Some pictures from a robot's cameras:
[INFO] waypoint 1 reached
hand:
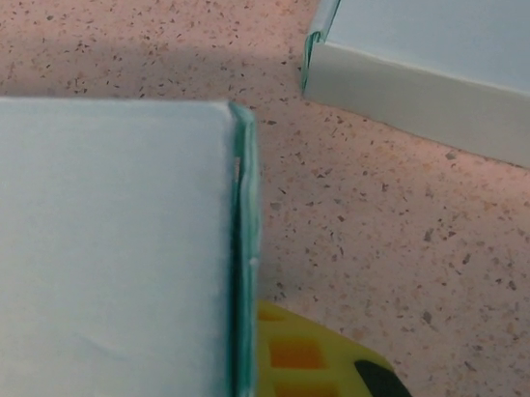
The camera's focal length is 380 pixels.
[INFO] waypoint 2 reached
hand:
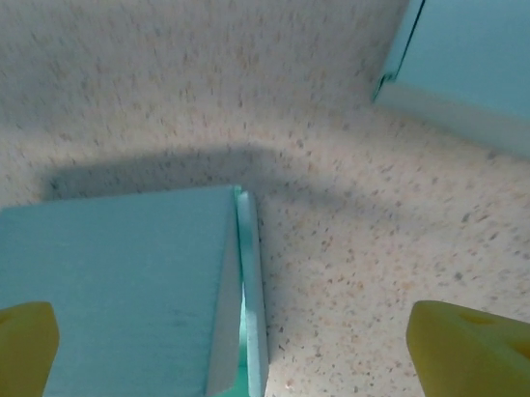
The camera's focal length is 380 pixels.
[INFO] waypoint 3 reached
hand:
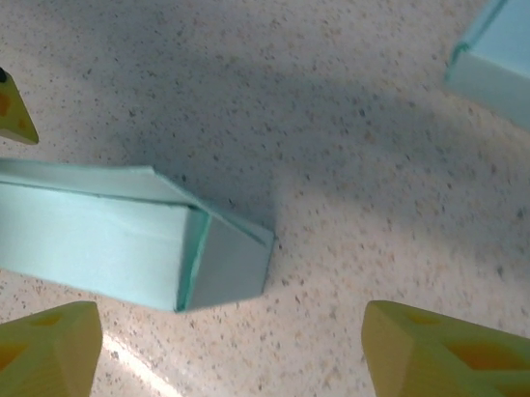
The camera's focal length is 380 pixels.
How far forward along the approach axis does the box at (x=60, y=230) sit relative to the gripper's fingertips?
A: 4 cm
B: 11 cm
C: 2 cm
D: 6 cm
D
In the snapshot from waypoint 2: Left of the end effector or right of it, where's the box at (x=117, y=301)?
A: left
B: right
A
